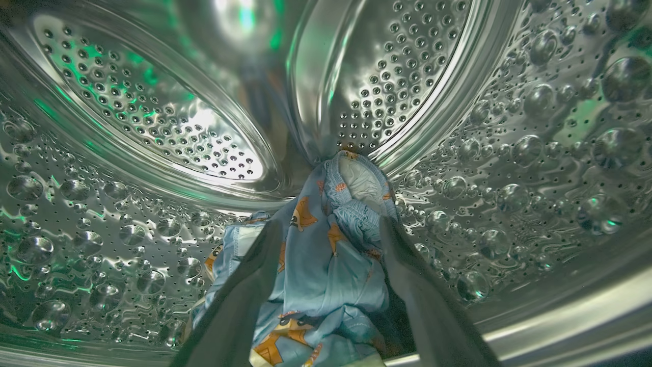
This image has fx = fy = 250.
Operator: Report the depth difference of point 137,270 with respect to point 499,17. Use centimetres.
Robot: Roughly 3.4 cm farther from the camera.
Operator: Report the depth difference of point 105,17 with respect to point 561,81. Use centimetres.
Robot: Roughly 4.3 cm farther from the camera.
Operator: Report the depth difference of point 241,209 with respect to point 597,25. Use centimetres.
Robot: Roughly 18.2 cm farther from the camera.
